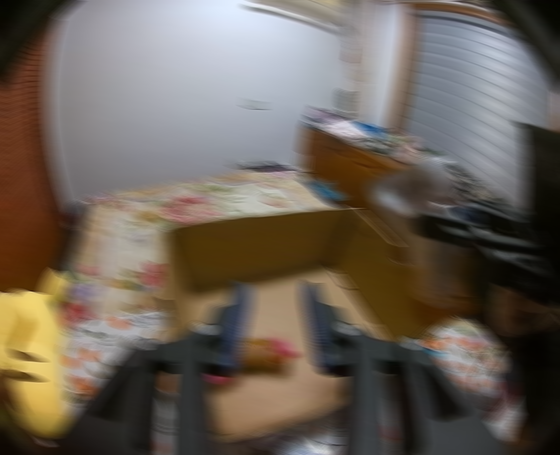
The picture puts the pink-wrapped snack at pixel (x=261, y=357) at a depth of 21.2 cm.
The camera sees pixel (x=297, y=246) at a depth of 33.8 cm.
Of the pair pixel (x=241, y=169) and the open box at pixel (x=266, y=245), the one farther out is pixel (x=241, y=169).
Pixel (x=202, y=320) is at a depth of 26.8 cm.
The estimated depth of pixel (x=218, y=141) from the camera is 175.4 cm.
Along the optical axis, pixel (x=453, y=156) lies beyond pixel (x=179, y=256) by 90.0 cm.
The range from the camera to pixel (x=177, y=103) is 136.8 cm.
